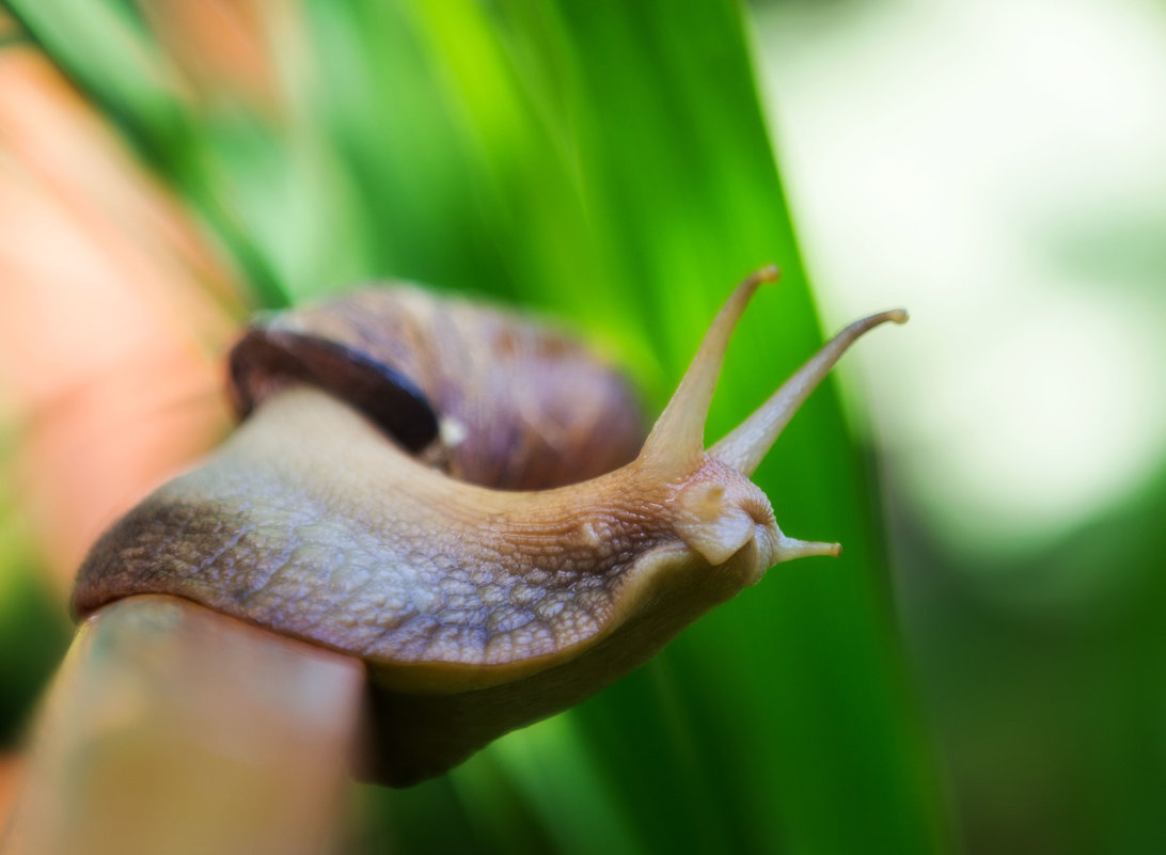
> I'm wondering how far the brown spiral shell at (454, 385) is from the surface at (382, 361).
1.0 centimetres
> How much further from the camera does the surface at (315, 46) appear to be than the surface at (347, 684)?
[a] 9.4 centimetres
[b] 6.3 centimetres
b
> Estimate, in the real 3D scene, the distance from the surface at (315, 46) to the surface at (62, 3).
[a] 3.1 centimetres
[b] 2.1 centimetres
a
